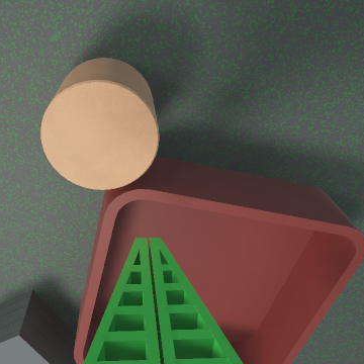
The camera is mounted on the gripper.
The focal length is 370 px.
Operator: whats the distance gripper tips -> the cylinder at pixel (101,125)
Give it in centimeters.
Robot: 5.8 centimeters
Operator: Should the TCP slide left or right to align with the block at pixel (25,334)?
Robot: left
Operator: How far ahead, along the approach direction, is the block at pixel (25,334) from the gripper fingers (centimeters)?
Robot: 4.2 centimeters
